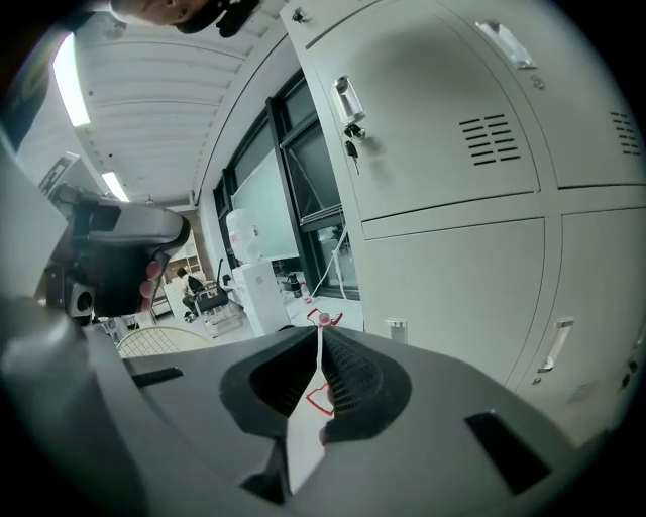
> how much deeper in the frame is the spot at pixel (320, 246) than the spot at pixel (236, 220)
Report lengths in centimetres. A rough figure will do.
33 centimetres
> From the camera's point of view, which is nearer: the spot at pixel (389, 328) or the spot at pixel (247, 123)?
the spot at pixel (389, 328)
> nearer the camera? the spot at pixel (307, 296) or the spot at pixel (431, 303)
the spot at pixel (431, 303)
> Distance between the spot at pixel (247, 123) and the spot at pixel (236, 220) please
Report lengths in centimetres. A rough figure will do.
146 centimetres
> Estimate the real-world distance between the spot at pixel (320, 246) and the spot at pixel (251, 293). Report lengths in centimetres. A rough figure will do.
77 centimetres
